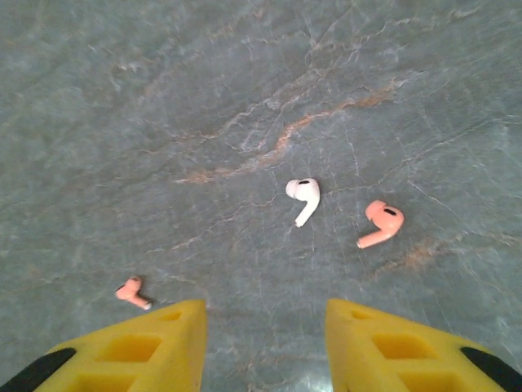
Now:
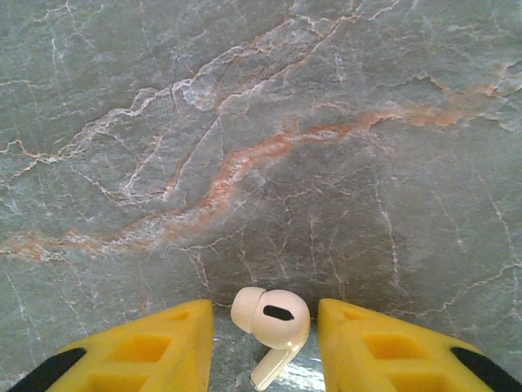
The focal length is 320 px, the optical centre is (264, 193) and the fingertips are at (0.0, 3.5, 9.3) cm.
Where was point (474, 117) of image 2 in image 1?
[383, 100]
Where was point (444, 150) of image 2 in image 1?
[373, 114]
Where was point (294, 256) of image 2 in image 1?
[313, 166]
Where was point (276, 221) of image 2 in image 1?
[305, 152]
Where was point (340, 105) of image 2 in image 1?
[329, 101]
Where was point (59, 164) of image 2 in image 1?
[215, 138]
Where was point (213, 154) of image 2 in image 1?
[279, 127]
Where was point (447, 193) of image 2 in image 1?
[375, 132]
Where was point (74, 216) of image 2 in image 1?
[220, 160]
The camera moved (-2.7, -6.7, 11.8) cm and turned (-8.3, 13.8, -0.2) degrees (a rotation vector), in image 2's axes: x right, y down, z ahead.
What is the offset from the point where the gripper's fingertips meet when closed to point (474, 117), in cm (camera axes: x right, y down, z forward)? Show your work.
Match in image 1: (383, 100)
Lens distortion: small
With the camera's turn undone = (383, 100) rotated by (8.3, -13.8, 0.2) degrees = (305, 55)
Parallax in x = 305 - 474 = -169 px
Pixels from centre = 305 - 264 = 41 px
Depth = (focal length * move right - pixels from centre * move ahead) / parallax = (320 * (-2.7) - 41 * 11.8) / (-169) = (-864 - 483.8) / (-169) = -1347.8 / (-169) = 8.0 cm
Right of the camera = (x - centre x) * depth / focal length = (474 - 264) * 8.0 / 320 = 5.2 cm
Down from the camera = (y - centre y) * depth / focal length = (117 - 193) * 8.0 / 320 = -1.9 cm
Offset = (right, down, depth) - fingertips = (5.2, -1.9, 8.0) - (0.0, 3.5, 9.3) = (5.2, -5.4, -1.3) cm
If I closed now, would that point be between the fingertips? no
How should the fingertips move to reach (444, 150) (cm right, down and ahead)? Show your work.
Match in image 1: (373, 114)
Lens distortion: small
With the camera's turn undone = (373, 114) rotated by (8.3, -13.8, 0.2) degrees = (295, 68)
Parallax in x = 295 - 444 = -149 px
Pixels from centre = 295 - 264 = 31 px
Depth = (focal length * move right - pixels from centre * move ahead) / parallax = (320 * (-2.7) - 31 * 11.8) / (-149) = (-864 - 365.8) / (-149) = -1229.8 / (-149) = 8.3 cm
Right of the camera = (x - centre x) * depth / focal length = (444 - 264) * 8.3 / 320 = 4.7 cm
Down from the camera = (y - centre y) * depth / focal length = (150 - 193) * 8.3 / 320 = -1.1 cm
Offset = (right, down, depth) - fingertips = (4.7, -1.1, 8.3) - (0.0, 3.5, 9.3) = (4.7, -4.6, -1.0) cm
If I closed now, would that point be between the fingertips? no
